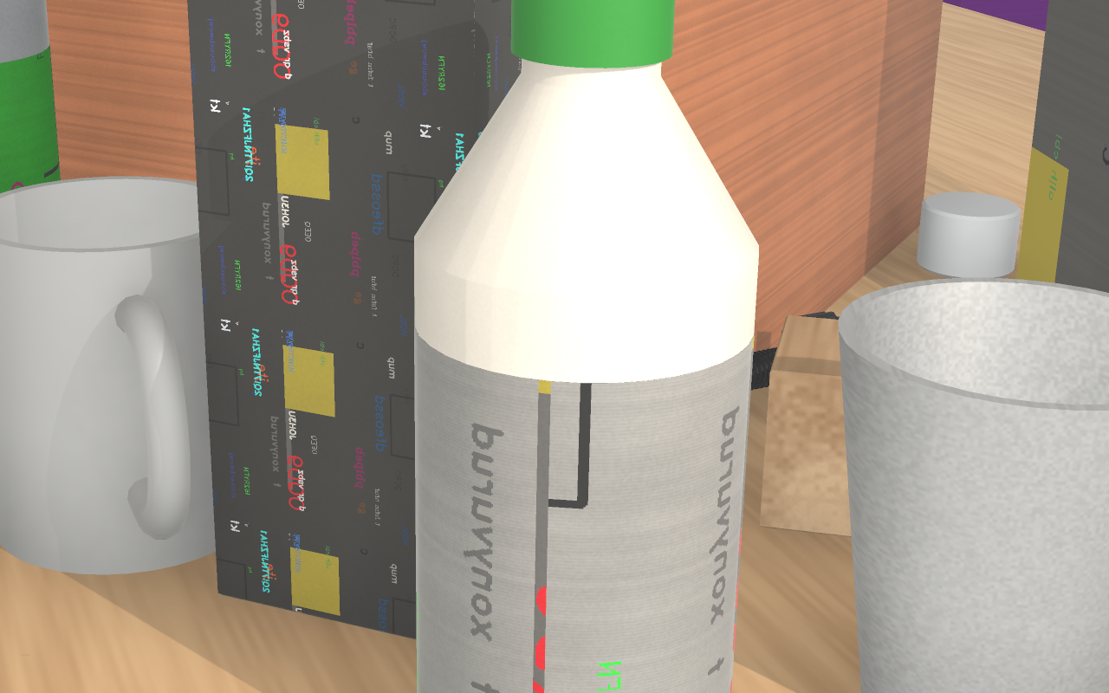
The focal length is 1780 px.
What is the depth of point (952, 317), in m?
0.405
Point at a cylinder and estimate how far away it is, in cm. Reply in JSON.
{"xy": [968, 235], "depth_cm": 68.3}
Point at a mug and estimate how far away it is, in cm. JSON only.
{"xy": [93, 378], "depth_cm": 43.2}
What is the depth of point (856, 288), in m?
0.678
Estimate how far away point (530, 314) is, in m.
0.314
